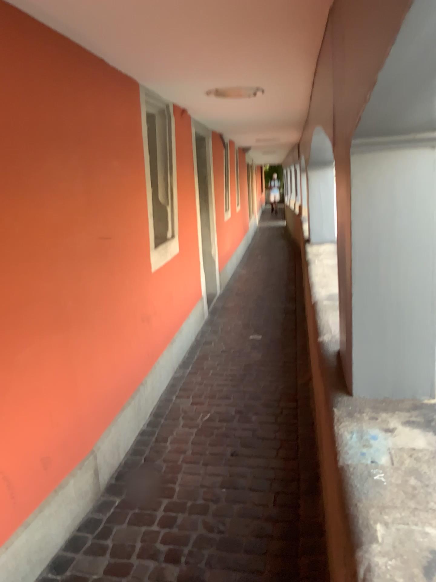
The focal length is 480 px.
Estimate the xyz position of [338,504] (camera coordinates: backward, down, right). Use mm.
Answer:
(-1284, 576, 320)

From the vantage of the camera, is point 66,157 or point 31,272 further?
point 66,157

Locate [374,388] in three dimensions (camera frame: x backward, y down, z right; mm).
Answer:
(-1657, 343, 538)

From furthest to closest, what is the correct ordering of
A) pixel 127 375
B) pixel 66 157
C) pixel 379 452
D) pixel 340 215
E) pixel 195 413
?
pixel 195 413
pixel 127 375
pixel 66 157
pixel 340 215
pixel 379 452

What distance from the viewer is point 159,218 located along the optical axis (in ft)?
11.1

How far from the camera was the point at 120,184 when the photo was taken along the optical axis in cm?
256

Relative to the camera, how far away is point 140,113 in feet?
9.69

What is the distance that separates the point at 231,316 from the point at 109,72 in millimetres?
2925

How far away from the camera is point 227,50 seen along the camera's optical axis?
2201 mm

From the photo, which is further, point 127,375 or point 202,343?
point 202,343

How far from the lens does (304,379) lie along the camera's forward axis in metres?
3.27

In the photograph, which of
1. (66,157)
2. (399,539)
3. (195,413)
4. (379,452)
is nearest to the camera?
(399,539)

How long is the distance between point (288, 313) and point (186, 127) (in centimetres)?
206

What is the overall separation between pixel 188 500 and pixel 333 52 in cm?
187

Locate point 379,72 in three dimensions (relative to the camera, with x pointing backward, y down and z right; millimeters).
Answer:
(-976, -440, 326)

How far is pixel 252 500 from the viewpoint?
6.78ft

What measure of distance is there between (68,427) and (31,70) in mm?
1359

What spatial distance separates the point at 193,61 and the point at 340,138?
3.69ft

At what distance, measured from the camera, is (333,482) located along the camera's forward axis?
137 centimetres

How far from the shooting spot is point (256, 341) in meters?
4.13

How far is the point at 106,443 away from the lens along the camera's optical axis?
7.47 ft

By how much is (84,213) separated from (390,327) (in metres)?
1.35

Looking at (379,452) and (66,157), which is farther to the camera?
(66,157)
